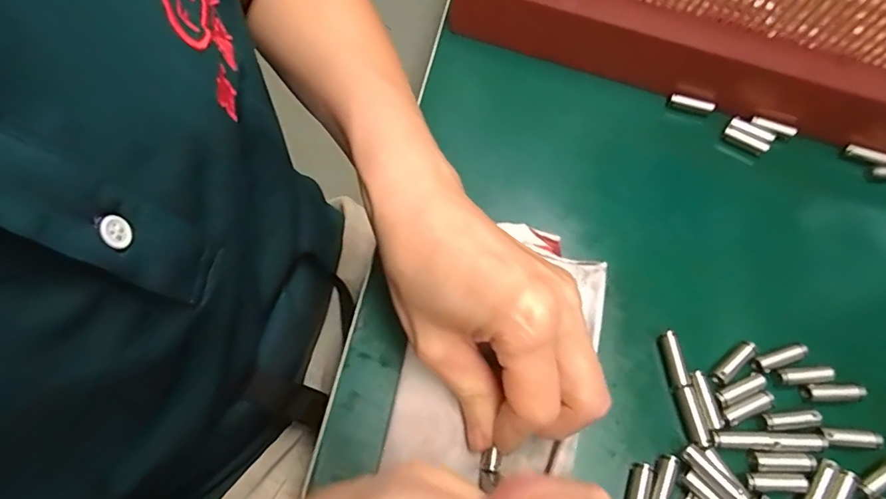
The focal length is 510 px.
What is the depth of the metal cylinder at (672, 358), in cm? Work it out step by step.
Edges: (666, 330), (682, 387)
True size ≈ 2.7 cm
Size in pixels = √((682 − 666)² + (387 − 330)²) = 59 px
Distance from the camera = focal length × true size / size in pixels = 510 × 2.7 / 59 = 23.3 cm
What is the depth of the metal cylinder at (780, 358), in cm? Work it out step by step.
Edges: (755, 366), (808, 348)
True size ≈ 2.6 cm
Size in pixels = √((808 − 755)² + (366 − 348)²) = 56 px
Distance from the camera = focal length × true size / size in pixels = 510 × 2.6 / 56 = 23.7 cm
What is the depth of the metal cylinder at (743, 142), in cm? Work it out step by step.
Edges: (723, 131), (767, 151)
True size ≈ 2.8 cm
Size in pixels = √((767 − 723)² + (151 − 131)²) = 48 px
Distance from the camera = focal length × true size / size in pixels = 510 × 2.8 / 48 = 29.8 cm
